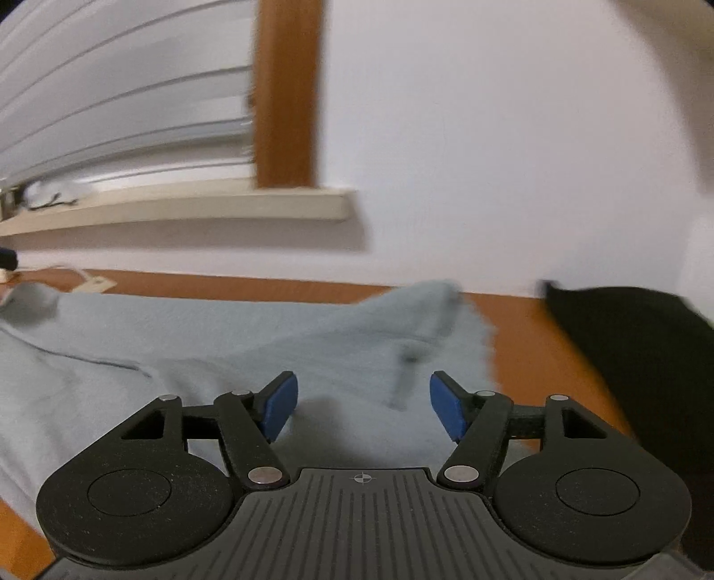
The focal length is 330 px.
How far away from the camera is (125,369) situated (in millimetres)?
207

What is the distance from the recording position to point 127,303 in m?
0.289

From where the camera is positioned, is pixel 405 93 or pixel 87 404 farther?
pixel 405 93

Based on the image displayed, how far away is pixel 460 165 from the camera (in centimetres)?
33.4

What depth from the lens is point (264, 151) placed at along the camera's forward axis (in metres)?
0.315

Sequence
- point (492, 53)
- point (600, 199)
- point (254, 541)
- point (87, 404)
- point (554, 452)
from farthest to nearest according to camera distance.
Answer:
point (600, 199) → point (492, 53) → point (87, 404) → point (554, 452) → point (254, 541)

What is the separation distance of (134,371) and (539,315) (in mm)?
406

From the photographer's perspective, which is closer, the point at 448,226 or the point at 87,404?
the point at 87,404

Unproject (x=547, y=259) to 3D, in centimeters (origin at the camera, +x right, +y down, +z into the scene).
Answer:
(23.0, -5.5, 37.6)

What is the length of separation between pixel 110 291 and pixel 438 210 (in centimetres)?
43.7

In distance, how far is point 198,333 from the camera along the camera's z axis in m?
0.256

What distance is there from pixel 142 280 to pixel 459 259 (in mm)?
418

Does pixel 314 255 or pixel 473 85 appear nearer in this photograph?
pixel 473 85

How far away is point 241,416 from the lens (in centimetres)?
8.2

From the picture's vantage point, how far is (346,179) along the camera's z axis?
34.3cm

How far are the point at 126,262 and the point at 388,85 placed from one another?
1.386 ft

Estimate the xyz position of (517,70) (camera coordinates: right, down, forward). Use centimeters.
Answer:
(17.1, -26.1, 28.0)

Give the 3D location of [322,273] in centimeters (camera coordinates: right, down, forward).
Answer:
(-5.2, -3.5, 39.7)

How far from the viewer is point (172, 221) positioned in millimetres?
374

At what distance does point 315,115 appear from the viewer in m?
0.306

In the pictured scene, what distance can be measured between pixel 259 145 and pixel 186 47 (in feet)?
0.846

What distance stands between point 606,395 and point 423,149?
301 mm

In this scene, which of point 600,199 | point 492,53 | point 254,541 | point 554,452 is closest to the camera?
point 254,541
